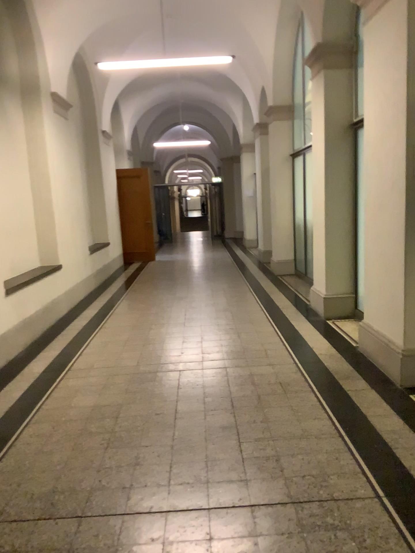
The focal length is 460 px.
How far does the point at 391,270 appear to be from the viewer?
3.56 meters

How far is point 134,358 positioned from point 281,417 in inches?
68.1

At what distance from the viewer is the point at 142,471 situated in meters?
2.49

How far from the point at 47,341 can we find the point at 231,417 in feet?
8.47

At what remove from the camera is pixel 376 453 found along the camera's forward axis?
2516 millimetres

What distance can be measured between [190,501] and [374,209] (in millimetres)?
2630

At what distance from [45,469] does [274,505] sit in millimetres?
1286

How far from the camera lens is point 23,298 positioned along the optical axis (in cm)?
488

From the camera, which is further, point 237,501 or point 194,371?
point 194,371

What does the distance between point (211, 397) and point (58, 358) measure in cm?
175

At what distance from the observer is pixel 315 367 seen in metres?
3.83

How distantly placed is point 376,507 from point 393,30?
3.02 meters

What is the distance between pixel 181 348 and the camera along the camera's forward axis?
451 centimetres

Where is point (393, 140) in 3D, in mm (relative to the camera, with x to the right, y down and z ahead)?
(1369, -995, 3396)

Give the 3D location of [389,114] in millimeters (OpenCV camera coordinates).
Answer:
(1336, -1186, 3393)

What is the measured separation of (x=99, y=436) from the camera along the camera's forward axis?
2.89 metres

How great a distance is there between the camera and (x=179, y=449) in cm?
269

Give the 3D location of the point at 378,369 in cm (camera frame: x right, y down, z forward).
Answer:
(136, 76, 368)

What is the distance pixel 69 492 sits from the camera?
92.3 inches

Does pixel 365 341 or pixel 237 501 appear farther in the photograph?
pixel 365 341
